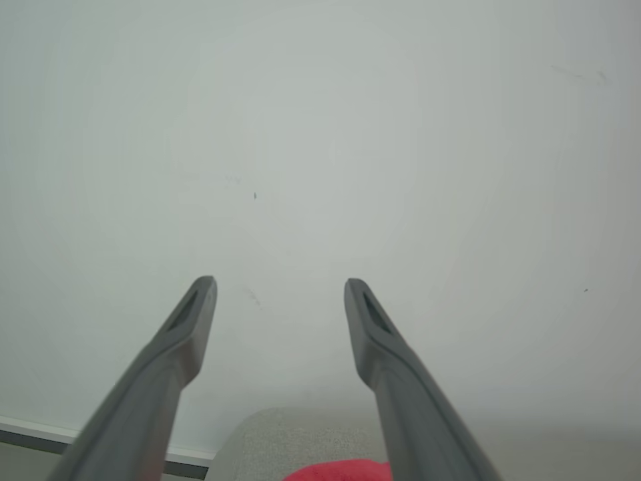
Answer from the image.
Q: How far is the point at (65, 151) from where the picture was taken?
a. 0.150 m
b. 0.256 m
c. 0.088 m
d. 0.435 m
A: d.
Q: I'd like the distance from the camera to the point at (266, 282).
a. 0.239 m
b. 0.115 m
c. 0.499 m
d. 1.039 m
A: c.
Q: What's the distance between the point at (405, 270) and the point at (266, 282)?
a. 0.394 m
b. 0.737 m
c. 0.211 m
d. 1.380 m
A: c.
